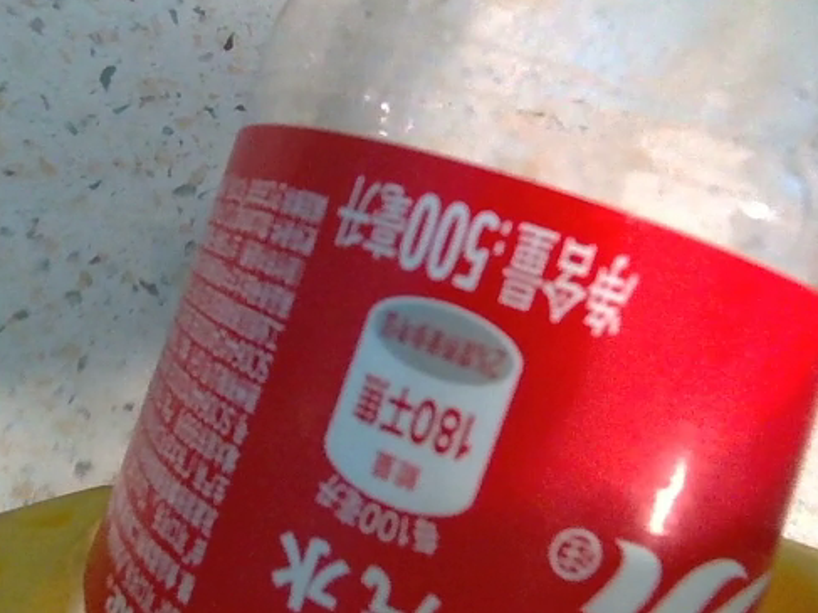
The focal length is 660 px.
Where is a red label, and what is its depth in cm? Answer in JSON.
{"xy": [472, 427], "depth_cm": 5.3}
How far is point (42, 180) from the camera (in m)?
0.121
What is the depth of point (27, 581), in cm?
6.5
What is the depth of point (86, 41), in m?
0.121
